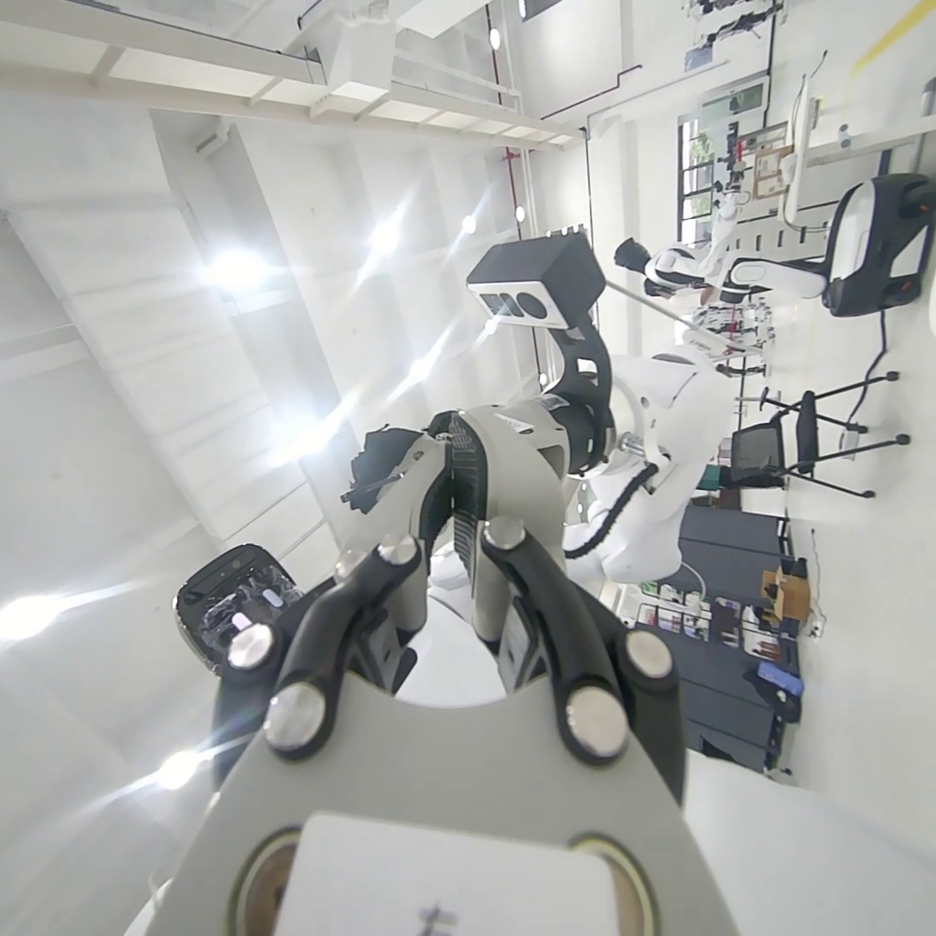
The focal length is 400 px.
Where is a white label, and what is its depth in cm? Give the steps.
Location: (362, 876)
Opposite edges: (292, 874), (610, 874)
Size in the image = 610 - 292 = 318 px
Real size ≈ 4.0 cm
Distance = focal length · real size / size in the image = 400 · 4.0 / 318 = 5.0 cm
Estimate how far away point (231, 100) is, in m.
2.747
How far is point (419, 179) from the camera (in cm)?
501.8
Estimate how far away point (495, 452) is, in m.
0.117
